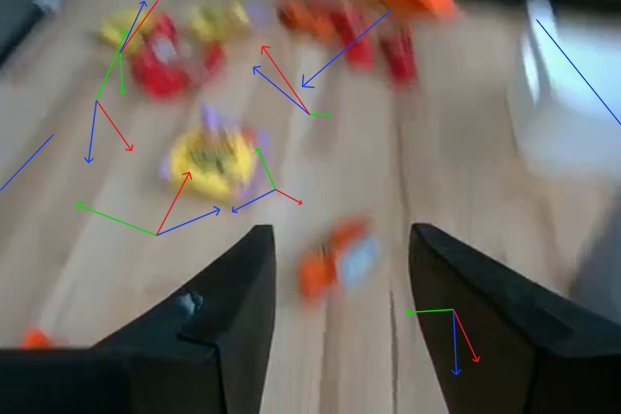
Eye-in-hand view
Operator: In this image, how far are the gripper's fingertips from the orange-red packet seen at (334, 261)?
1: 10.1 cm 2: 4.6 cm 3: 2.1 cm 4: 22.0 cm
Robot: 4
